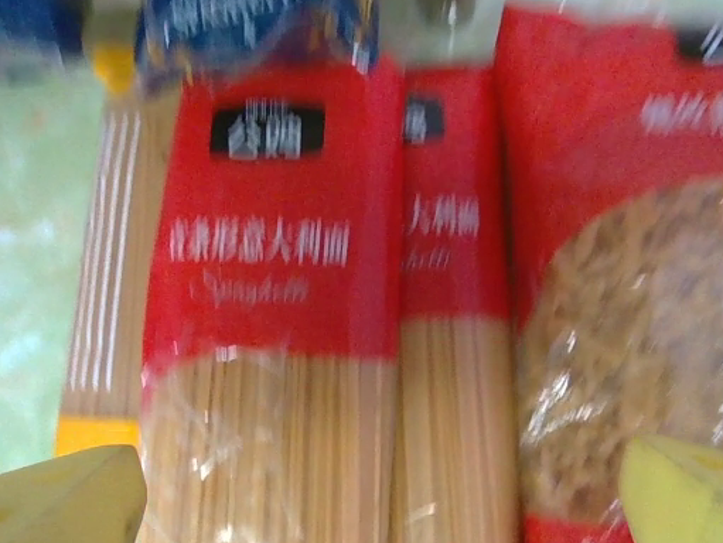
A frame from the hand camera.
depth of pixel (150, 79)
(in inches)
6.4 in
how far away is pixel (178, 522) from the camera in this shot
(in inches)
6.6 in
Depth of pixel (603, 40) from the viewer? (in inches)
7.6 in
distance from camera to pixel (378, 505)? (in inches)
6.6 in
What's the camera's distance to pixel (159, 190)? (in inches)
8.4 in
Is the distance from the camera to pixel (4, 470) greater than the distance to pixel (302, 221)? Answer yes or no.
yes
